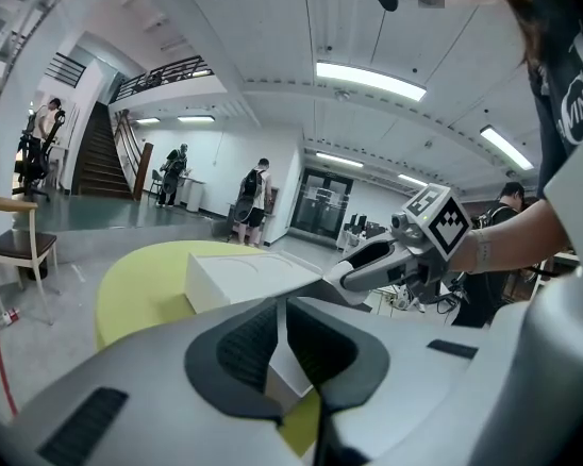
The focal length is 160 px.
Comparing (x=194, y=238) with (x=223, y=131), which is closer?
(x=194, y=238)

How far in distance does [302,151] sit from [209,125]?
2.711 m

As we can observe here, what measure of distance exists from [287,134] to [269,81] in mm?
1382

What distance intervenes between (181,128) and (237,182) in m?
2.675

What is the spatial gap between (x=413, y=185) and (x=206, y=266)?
5.771 m

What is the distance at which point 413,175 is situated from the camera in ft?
12.282

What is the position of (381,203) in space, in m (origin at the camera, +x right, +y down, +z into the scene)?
(2.885, -0.899, 4.764)

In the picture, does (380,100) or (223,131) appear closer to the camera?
(380,100)

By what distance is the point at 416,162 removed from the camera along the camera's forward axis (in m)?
3.271

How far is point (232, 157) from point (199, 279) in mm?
3975

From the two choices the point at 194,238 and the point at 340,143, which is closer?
the point at 194,238

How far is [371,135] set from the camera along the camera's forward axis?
2.930 metres

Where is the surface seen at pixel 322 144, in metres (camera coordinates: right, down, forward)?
(0.883, -2.401, 3.965)

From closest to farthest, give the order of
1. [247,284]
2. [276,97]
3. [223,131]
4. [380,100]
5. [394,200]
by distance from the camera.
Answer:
[247,284], [380,100], [276,97], [223,131], [394,200]

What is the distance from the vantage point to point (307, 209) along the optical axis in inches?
198.35

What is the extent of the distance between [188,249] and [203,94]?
3458mm

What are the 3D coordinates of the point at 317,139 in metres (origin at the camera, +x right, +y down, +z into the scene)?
(0.730, -2.486, 3.888)

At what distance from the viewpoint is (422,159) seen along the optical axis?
3.004 m

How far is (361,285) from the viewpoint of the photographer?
0.197 meters

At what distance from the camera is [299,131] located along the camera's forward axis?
3338 mm

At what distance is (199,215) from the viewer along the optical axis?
3153 mm

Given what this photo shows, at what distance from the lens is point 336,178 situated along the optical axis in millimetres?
4813

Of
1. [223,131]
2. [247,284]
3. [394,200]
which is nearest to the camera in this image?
[247,284]
